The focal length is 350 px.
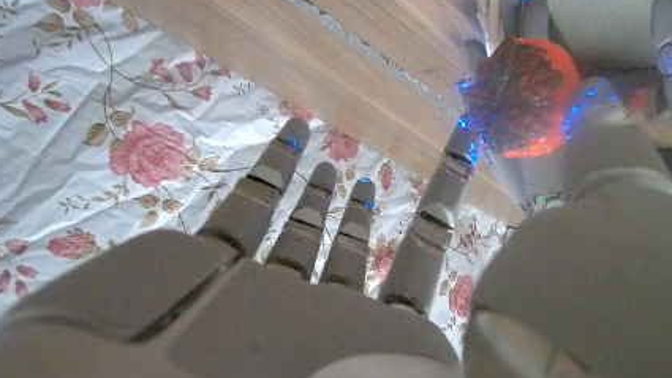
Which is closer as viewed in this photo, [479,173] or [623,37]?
[623,37]

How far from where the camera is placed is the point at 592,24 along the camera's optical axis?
0.17 metres

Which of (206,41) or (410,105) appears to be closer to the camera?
(410,105)

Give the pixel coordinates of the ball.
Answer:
(524, 97)

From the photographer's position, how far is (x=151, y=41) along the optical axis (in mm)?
480

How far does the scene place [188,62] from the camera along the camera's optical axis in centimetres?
49.7

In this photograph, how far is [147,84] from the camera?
48.0 cm

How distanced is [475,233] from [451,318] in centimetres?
17.7

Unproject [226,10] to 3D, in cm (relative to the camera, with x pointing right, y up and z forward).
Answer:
(-9.9, 15.4, 35.2)

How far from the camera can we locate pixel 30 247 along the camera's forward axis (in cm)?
43.9

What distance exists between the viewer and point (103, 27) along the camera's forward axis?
46.1cm

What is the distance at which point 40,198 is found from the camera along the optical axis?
0.44 metres

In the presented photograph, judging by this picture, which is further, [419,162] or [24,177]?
[419,162]

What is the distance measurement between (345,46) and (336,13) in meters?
0.04

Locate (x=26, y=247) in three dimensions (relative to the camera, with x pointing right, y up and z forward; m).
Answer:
(-0.342, -0.062, 0.437)

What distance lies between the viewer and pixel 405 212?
25.09 inches

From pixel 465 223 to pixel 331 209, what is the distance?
0.31 metres

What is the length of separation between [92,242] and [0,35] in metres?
0.22
